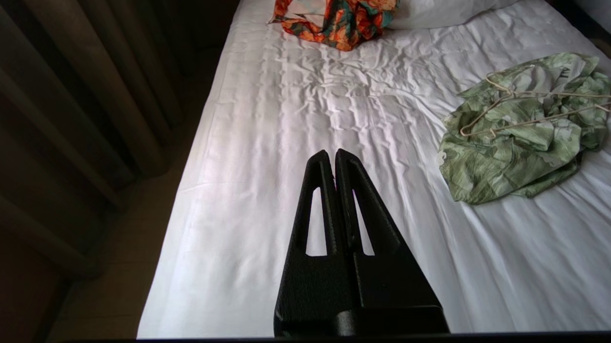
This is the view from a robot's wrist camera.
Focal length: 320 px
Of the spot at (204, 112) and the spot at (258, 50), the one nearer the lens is the spot at (204, 112).
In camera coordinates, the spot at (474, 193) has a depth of 59 cm.
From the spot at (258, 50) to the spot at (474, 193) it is 78 cm.
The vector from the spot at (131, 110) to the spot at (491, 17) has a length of 130 cm.
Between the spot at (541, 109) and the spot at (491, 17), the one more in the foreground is the spot at (541, 109).
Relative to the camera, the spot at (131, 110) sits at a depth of 109 cm.
